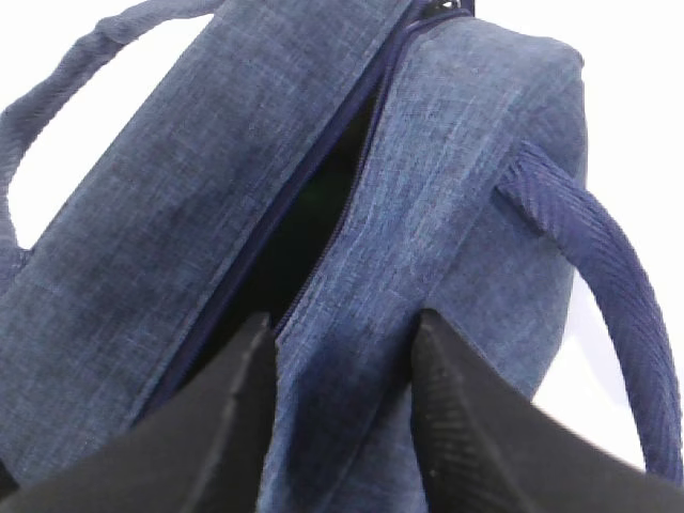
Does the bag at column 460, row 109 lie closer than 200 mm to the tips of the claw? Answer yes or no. Yes.
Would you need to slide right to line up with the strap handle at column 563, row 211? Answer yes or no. Yes.
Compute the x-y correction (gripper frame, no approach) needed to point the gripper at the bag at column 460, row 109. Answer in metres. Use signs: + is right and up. (0.028, 0.050)
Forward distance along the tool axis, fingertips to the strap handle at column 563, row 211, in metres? 0.006
